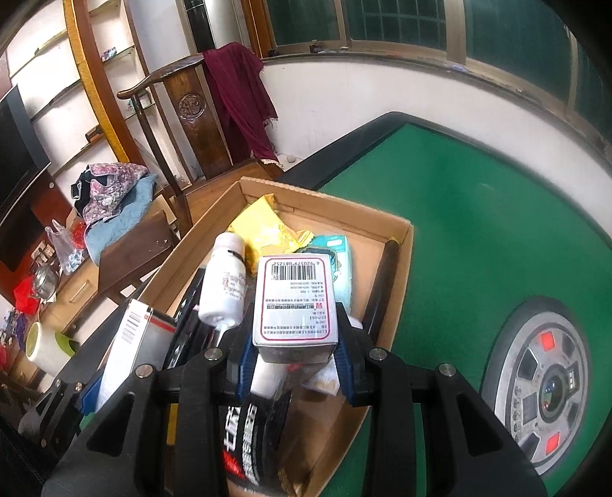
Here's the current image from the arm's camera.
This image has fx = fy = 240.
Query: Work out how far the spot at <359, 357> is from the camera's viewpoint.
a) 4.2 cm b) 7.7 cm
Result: b
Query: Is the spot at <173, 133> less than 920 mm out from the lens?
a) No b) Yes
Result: a
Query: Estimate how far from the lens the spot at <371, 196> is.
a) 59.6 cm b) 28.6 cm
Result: b
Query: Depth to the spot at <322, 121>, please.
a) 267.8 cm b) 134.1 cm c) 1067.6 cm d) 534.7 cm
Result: b
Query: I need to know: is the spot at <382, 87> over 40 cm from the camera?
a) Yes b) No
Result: a
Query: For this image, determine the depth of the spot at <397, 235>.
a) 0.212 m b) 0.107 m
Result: a
